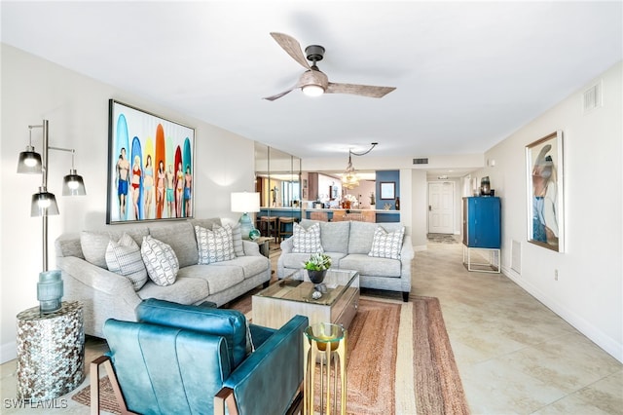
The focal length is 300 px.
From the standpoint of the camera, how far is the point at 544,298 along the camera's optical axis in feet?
11.9

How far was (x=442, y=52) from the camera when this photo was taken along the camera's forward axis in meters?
2.25

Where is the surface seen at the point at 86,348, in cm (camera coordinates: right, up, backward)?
(-188, -117, -246)

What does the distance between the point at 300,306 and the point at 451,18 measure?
2.32m

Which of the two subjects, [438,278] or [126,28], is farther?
[438,278]

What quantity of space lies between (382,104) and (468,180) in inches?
262

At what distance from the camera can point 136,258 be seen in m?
2.59

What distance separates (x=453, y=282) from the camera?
4629 millimetres

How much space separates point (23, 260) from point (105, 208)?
2.52ft

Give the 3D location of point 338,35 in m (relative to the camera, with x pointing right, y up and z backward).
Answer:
(0.18, 1.19, -2.04)

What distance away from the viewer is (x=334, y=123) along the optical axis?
434 centimetres

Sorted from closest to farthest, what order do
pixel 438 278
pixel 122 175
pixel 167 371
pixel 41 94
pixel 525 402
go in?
pixel 167 371 < pixel 525 402 < pixel 41 94 < pixel 122 175 < pixel 438 278

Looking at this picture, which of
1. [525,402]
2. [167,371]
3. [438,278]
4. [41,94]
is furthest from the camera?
[438,278]

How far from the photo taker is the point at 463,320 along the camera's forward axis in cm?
312

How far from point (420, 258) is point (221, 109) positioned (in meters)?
5.06

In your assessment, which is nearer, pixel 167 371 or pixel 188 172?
pixel 167 371

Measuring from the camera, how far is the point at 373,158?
24.7 ft

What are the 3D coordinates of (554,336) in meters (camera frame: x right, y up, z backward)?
(2.29, -1.22, -2.79)

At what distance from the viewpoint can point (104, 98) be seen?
9.61 ft

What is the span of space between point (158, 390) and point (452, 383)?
1864 millimetres

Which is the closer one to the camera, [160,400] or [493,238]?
[160,400]

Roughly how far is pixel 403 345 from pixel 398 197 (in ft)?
18.3

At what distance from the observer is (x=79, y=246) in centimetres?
259
